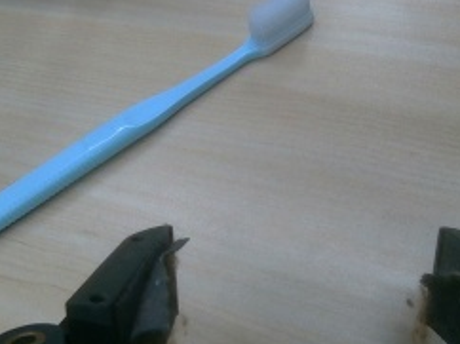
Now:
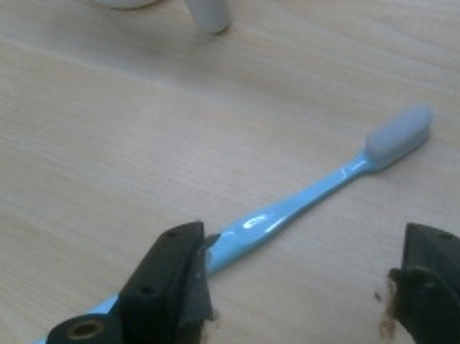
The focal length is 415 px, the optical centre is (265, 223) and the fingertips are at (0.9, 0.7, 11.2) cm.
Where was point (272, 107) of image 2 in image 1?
[162, 18]
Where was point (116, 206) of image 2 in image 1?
[10, 121]
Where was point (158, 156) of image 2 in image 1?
[54, 73]
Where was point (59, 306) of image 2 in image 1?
out of view
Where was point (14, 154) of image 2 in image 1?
out of view
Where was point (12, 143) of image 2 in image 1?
out of view
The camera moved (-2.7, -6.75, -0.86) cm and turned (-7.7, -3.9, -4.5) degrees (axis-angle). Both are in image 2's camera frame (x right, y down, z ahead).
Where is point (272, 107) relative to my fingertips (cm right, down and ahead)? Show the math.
Same point in image 1: (162, 18)
Lens distortion: small
Corrected for the turn = (162, 18) rotated by (7.7, 3.9, 4.5) degrees = (204, -60)
Parallax in y = -60 − 107 = -167 px
Pixels from centre = -60 − 223 = -283 px
Depth = (focal length × move down − pixels from centre × move ahead) / parallax = (415 × (-6.75) − (-283) × (-0.86)) / (-167) = (-2801.25 − 243.38) / (-167) = -3044.63 / (-167) = 18.2 cm
Right of the camera = (x − centre x) × depth / focal length = (272 − 265) × 18.2 / 415 = 0.3 cm
Down from the camera = (y − centre y) × depth / focal length = (107 − 223) × 18.2 / 415 = -5.1 cm
Offset = (right, down, depth) − fingertips = (0.3, -5.1, 18.2) − (0.9, 0.7, 11.2) = (-0.6, -5.8, 7.0) cm
Between the fingers? no
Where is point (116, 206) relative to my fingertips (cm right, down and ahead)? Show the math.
Same point in image 1: (10, 121)
Lens distortion: small
Corrected for the turn = (10, 121) rotated by (7.7, 3.9, 4.5) degrees = (48, 46)
Parallax in y = 46 − 206 = -160 px
Pixels from centre = 46 − 223 = -177 px
Depth = (focal length × move down − pixels from centre × move ahead) / parallax = (415 × (-6.75) − (-177) × (-0.86)) / (-160) = (-2801.25 − 152.22) / (-160) = -2953.47 / (-160) = 18.5 cm
Right of the camera = (x − centre x) × depth / focal length = (116 − 265) × 18.5 / 415 = -6.6 cm
Down from the camera = (y − centre y) × depth / focal length = (206 − 223) × 18.5 / 415 = -0.8 cm
Offset = (right, down, depth) − fingertips = (-6.6, -0.8, 18.5) − (0.9, 0.7, 11.2) = (-7.5, -1.5, 7.3) cm
Between the fingers? no
